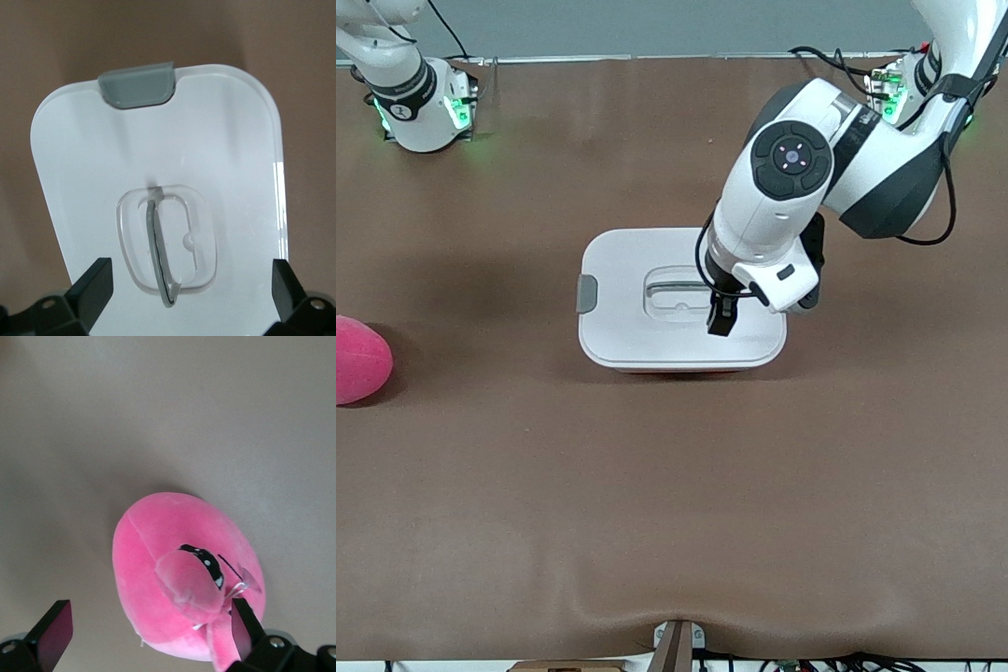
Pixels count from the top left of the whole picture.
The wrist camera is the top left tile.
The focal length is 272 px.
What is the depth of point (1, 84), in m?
0.390
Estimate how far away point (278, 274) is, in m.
0.137
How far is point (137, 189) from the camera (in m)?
0.267
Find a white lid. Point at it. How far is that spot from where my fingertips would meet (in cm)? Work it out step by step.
Where the fingertips would meet: at (192, 273), depth ≈ 16.4 cm
White lid: at (221, 132), depth ≈ 23.8 cm
Forward = object depth − fingertip depth = 23.8 − 16.4 = 7.4 cm
Right of the fingertips ≈ 2.0 cm
Down from the fingertips ≈ -9.6 cm
Total distance = √(forward² + right² + down²) = √(7.4² + 2.0² + (-9.6)²) = 12.3 cm
